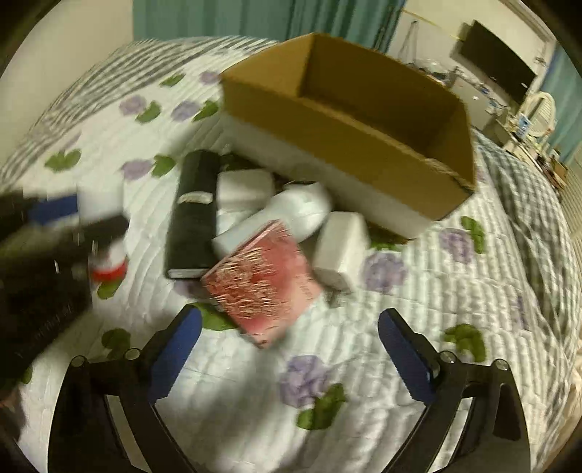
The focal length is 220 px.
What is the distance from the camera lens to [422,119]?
237 millimetres

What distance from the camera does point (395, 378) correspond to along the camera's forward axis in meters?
0.13

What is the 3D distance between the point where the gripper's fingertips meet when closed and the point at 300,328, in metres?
0.05

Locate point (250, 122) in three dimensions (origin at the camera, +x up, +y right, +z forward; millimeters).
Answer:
(101, -34, 165)

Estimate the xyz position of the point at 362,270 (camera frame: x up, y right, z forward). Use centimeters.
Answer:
(-2.3, 6.4, 19.2)

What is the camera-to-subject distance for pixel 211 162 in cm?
21.3

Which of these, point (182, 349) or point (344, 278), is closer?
point (182, 349)

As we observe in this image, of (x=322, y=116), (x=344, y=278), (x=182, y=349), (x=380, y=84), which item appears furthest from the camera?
(x=380, y=84)

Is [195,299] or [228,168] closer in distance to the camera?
[195,299]

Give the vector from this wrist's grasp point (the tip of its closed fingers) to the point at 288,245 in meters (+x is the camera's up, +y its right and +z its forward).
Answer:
(0.036, -0.002, 0.024)

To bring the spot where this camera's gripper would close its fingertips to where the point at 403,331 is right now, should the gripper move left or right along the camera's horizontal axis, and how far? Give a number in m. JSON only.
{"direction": "right", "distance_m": 0.048}

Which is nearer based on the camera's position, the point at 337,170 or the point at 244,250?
the point at 244,250

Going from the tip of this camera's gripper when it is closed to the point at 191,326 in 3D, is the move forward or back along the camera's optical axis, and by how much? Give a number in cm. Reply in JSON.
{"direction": "back", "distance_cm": 3.2}

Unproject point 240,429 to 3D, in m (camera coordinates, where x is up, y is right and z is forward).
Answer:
(-0.120, -0.032, 0.106)

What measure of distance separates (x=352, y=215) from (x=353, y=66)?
0.22 meters

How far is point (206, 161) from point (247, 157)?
44mm

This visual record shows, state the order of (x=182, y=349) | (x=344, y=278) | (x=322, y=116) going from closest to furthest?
(x=182, y=349), (x=322, y=116), (x=344, y=278)

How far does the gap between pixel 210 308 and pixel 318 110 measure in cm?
15.2

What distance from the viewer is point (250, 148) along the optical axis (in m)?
0.20

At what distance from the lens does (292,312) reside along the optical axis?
160 millimetres

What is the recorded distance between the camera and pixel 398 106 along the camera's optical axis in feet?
0.79

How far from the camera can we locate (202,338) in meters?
0.13

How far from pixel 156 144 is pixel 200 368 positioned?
0.25 meters

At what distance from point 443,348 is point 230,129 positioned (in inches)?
10.39

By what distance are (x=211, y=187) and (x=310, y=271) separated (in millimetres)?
116

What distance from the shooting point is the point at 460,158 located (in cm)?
15.7

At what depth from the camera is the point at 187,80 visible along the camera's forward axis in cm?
25.8
